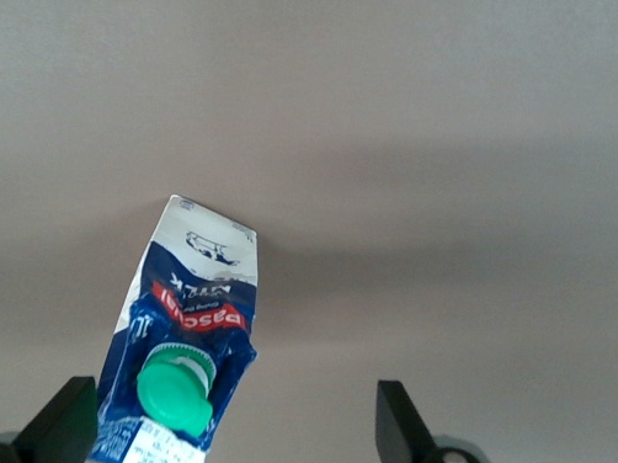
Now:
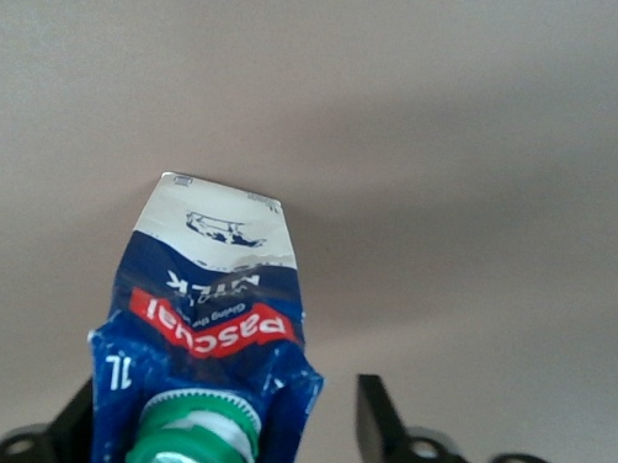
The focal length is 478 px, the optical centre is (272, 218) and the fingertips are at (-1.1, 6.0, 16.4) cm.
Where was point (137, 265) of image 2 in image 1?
[154, 266]
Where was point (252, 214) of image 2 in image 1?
[234, 240]
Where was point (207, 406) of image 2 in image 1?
[188, 355]
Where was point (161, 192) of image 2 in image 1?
[170, 212]
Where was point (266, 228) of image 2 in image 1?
[241, 252]
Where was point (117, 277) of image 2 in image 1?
[143, 271]
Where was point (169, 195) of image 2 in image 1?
[175, 215]
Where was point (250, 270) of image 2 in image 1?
[225, 281]
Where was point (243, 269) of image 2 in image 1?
[220, 280]
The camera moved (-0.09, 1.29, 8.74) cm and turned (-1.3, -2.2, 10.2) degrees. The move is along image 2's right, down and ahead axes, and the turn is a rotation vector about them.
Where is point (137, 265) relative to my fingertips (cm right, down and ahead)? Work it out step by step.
Same point in image 1: (154, 266)
Lens distortion: small
Without the rotation = (154, 266) rotated by (1.3, 2.2, -10.2) degrees = (183, 273)
Disparity in x = 183 − 137 = 46 px
Pixels from centre = 183 − 272 = -89 px
Depth = (focal length × move right − pixels from centre × move ahead) ÷ disparity = (478 × (-0.09) − (-89) × 8.74) ÷ 46 = (-43.02 − (-777.86)) ÷ 46 = 734.84 ÷ 46 = 16.0 cm
Right of the camera = (x − centre x) × depth ÷ focal length = (137 − 272) × 16.0 ÷ 478 = -4.5 cm
Down from the camera = (y − centre y) × depth ÷ focal length = (265 − 218) × 16.0 ÷ 478 = 1.6 cm
Offset = (right, down, depth) − fingertips = (-4.5, 1.6, 16.0) − (-1.1, 6.0, 16.4) = (-3.4, -4.4, -0.4) cm
Is that point where the fingertips would close? no
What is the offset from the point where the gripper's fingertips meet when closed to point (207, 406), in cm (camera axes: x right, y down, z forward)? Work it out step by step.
Same point in image 1: (188, 355)
Lens distortion: small
Without the rotation = (188, 355) rotated by (1.3, 2.2, -10.2) degrees = (231, 354)
Disparity in y = 354 − 406 = -52 px
Pixels from centre = 354 − 218 = 136 px
Depth = (focal length × move down − pixels from centre × move ahead) ÷ disparity = (478 × 1.29 − 136 × 8.74) ÷ (-52) = (616.62 − 1188.64) ÷ (-52) = -572.02 ÷ (-52) = 11.0 cm
Right of the camera = (x − centre x) × depth ÷ focal length = (207 − 272) × 11.0 ÷ 478 = -1.5 cm
Down from the camera = (y − centre y) × depth ÷ focal length = (406 − 218) × 11.0 ÷ 478 = 4.3 cm
Offset = (right, down, depth) − fingertips = (-1.5, 4.3, 11.0) − (-1.1, 6.0, 16.4) = (-0.4, -1.7, -5.4) cm
Is that point where the fingertips would close? no
